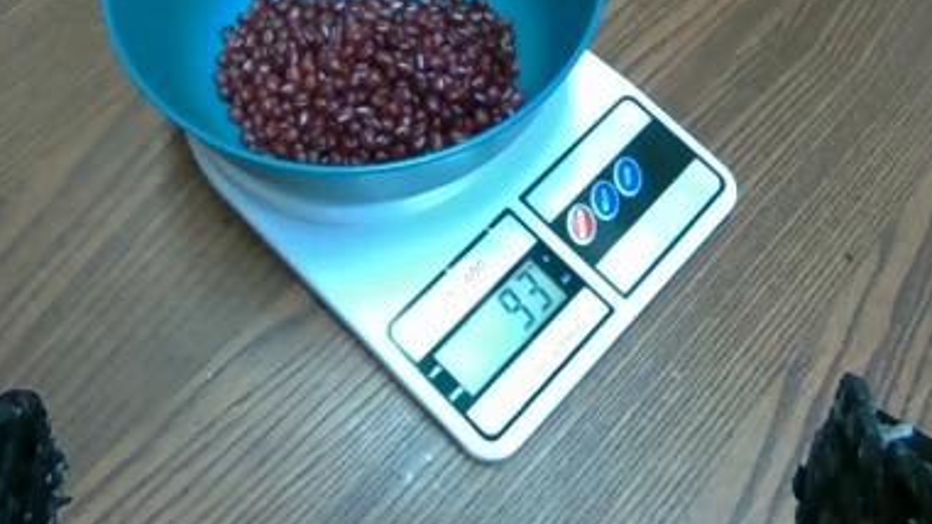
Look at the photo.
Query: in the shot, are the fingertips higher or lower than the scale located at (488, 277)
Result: Lower
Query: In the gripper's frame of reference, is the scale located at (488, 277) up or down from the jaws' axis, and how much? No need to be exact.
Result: Down by 99 millimetres
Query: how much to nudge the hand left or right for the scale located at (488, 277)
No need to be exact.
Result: Right by 16 millimetres
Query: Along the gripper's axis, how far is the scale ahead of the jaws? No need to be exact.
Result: Approx. 176 millimetres
